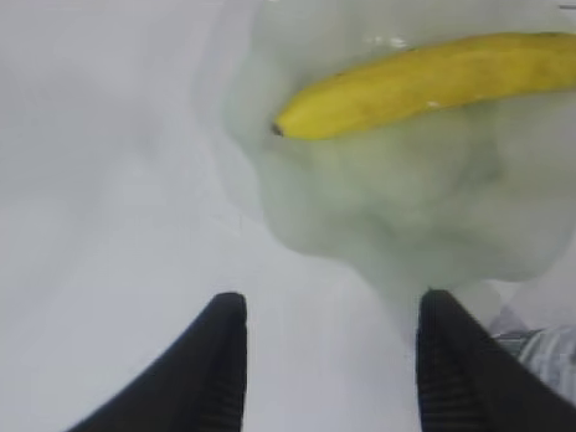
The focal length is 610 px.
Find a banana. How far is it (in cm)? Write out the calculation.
Location: (446, 83)
Opposite edges: (447, 43), (457, 105)
Size in the image = sqrt((457 - 447)^2 + (105 - 43)^2) = 63 px
Real size ≈ 3.8 cm
Depth = focal length * real size / size in the image = 610 * 3.8 / 63 = 36.8 cm
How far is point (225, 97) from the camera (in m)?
0.394
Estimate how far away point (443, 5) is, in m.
0.390
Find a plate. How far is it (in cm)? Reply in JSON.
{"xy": [421, 209], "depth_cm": 37.8}
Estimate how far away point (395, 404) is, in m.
0.347
